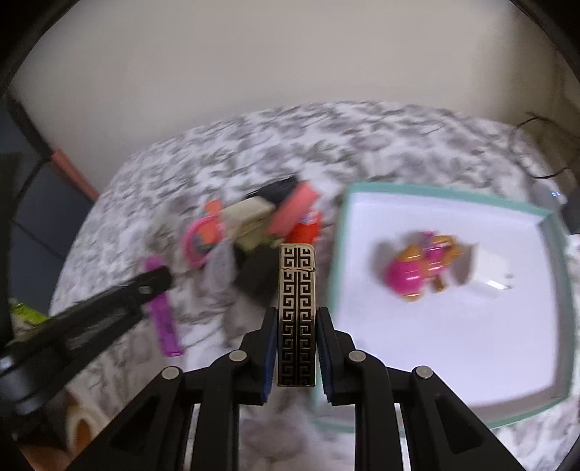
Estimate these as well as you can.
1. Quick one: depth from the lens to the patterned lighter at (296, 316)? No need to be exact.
Approx. 12 centimeters
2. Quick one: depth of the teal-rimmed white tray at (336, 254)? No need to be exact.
Approx. 19 centimeters
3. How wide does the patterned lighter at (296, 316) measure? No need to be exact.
Approx. 2 centimeters
